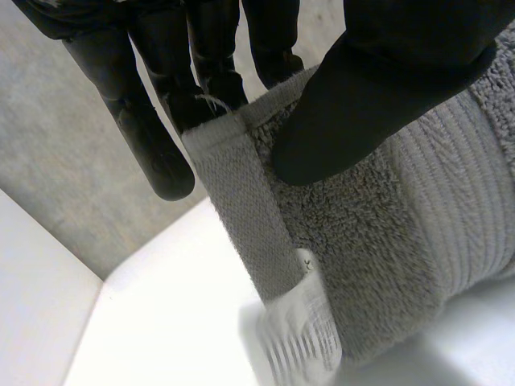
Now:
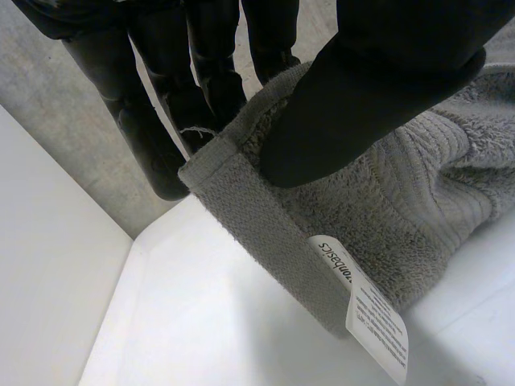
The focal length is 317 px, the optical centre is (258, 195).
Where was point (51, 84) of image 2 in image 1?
[10, 123]
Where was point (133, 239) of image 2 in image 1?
[102, 280]
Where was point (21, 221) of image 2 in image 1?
out of view
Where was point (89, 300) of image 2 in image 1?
[50, 358]
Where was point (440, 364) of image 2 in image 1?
out of view
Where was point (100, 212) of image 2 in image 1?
[67, 255]
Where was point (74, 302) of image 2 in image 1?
[31, 364]
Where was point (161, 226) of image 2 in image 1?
[132, 266]
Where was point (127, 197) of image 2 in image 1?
[96, 236]
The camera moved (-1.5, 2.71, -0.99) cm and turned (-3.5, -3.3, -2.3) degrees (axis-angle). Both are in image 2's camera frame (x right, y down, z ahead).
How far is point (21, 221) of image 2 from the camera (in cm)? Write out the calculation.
Same point in image 1: out of view, so can't triangulate
Depth ≈ 42.0 cm
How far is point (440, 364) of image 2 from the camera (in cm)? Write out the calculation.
Same point in image 1: out of view, so can't triangulate
Depth ≈ 14.0 cm
